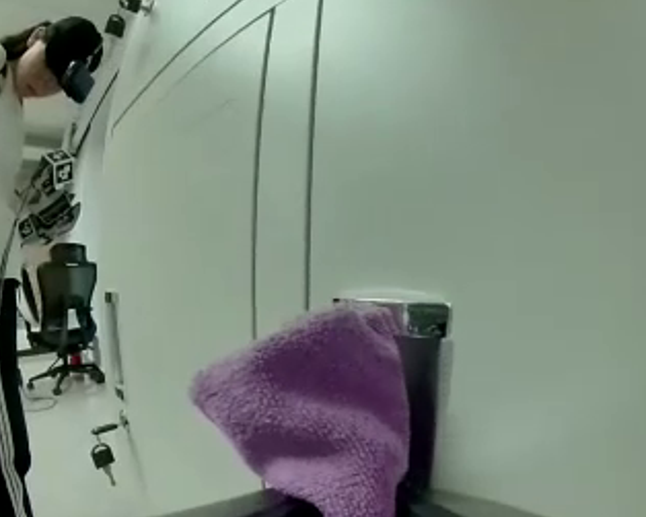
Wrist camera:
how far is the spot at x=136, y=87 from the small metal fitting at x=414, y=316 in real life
33.6 centimeters.
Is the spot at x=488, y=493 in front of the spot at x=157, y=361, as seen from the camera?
Yes.
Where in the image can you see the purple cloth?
x=326, y=474
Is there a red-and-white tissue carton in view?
No.
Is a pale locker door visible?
Yes.
